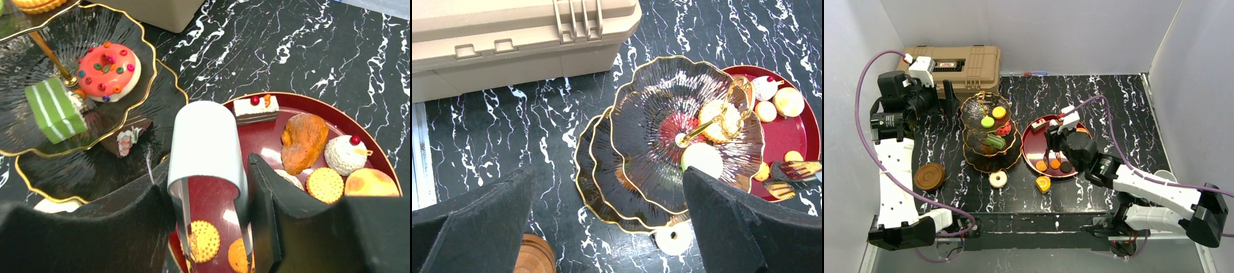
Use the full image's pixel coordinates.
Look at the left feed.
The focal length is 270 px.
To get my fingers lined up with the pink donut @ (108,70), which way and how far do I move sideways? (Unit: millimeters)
I need to move sideways to line up with the pink donut @ (108,70), and the move is 114 mm left.
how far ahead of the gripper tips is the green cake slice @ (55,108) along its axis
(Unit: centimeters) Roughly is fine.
Moving straight along its axis, the tool tip reaches the level of the green cake slice @ (55,108) after 10 cm.
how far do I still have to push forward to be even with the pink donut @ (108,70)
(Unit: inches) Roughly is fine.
The forward offset of the pink donut @ (108,70) from the gripper's fingertips along the gripper's pointing direction is 6 in.
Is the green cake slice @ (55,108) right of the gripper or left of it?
Measured against the claw, the green cake slice @ (55,108) lies left.
